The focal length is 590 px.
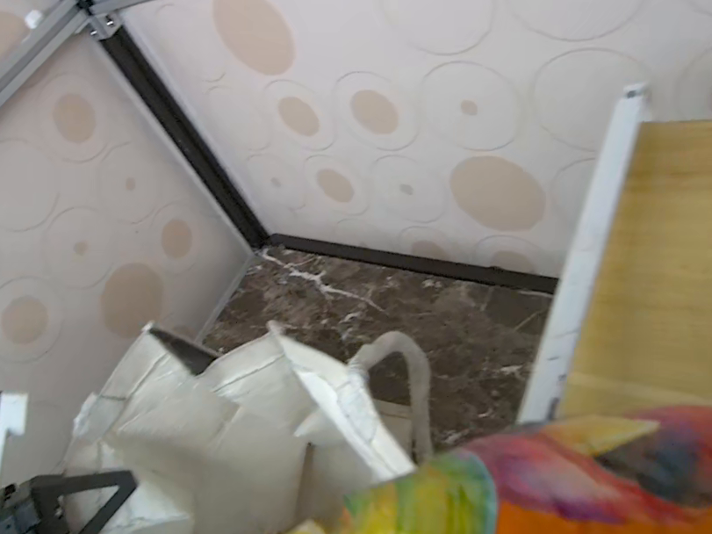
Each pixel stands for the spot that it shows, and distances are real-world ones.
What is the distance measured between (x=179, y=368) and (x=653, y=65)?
43.1 centimetres

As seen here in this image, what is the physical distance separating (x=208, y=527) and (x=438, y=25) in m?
0.461

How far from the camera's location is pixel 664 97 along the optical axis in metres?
0.499

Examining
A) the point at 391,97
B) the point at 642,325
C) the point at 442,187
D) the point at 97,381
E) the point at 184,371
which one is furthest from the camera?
the point at 97,381

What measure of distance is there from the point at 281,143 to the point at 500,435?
27.68 inches

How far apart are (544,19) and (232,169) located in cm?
53.4

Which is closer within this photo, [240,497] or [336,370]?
[336,370]

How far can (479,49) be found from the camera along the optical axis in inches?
21.24

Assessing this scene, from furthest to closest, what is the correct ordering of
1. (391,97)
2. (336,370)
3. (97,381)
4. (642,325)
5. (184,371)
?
(97,381) > (391,97) > (184,371) > (336,370) > (642,325)

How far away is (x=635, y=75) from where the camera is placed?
495 mm

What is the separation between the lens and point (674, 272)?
25.9cm

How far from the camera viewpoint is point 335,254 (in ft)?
2.860

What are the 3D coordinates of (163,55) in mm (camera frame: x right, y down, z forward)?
(-256, -259, 753)

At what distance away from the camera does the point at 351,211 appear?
0.826 metres

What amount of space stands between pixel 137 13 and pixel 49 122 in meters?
0.168

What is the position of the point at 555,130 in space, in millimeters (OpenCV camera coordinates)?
(178, -117, 571)

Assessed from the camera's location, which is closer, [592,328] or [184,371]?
[592,328]

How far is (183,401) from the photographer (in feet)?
1.604

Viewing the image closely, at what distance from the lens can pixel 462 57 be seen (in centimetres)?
55.4

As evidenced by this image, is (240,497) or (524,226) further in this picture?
(524,226)

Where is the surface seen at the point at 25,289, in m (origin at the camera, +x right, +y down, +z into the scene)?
(-0.420, 0.027, 0.700)

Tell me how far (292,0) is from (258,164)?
29.5cm

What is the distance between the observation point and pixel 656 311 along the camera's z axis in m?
0.253
